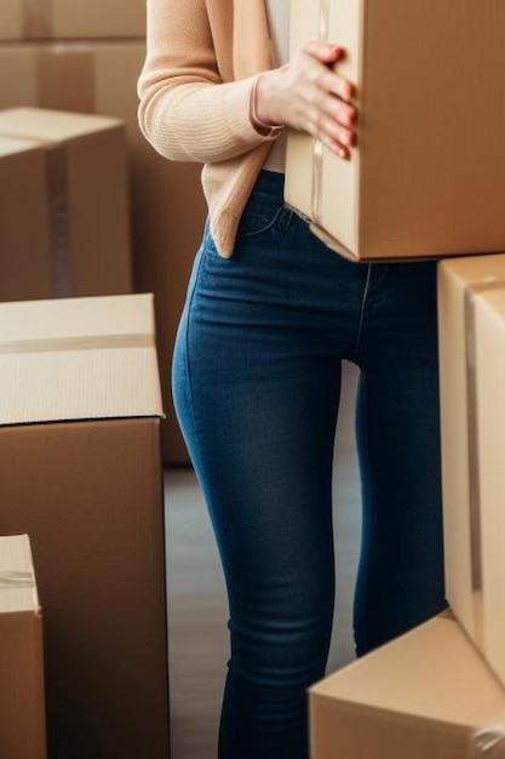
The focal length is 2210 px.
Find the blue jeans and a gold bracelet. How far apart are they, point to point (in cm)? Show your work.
Blue jeans: at (290, 444), depth ≈ 285.8 cm
Gold bracelet: at (258, 121), depth ≈ 272.3 cm
Gap in the image plane ≈ 40.3 cm
Depth gap = 285.8 - 272.3 = 13.5 cm
Distance = √(gap in the image plane² + depth gap²) = √(40.3² + 13.5²) = 42.5 cm
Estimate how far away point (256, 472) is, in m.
2.866
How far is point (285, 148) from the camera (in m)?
2.812
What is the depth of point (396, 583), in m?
3.046
